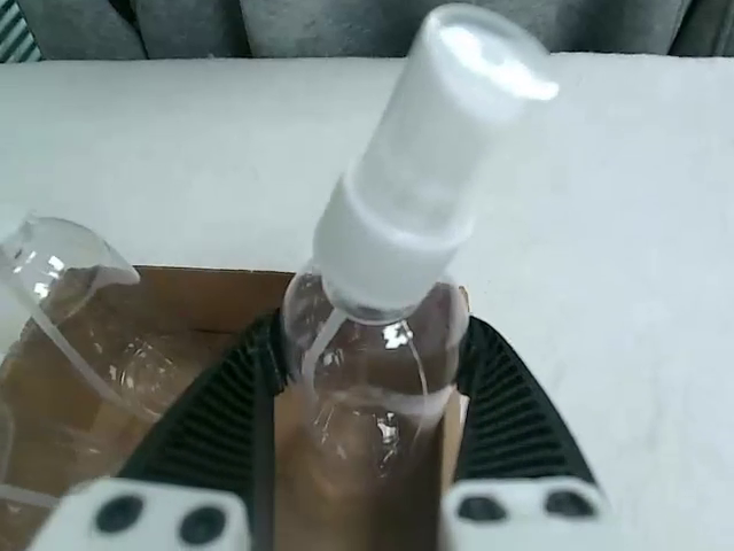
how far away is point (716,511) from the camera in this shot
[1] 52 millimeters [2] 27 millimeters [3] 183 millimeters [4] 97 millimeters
[3] 183 millimeters
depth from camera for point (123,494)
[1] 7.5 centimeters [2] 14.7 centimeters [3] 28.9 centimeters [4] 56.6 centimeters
[1] 7.5 centimeters
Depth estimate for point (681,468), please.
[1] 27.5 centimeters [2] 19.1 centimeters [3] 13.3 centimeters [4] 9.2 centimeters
[2] 19.1 centimeters
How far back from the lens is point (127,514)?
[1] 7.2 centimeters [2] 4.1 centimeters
[1] 7.2 centimeters
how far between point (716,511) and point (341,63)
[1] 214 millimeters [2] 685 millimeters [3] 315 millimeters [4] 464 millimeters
[3] 315 millimeters
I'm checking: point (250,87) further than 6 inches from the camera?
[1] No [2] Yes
[2] Yes
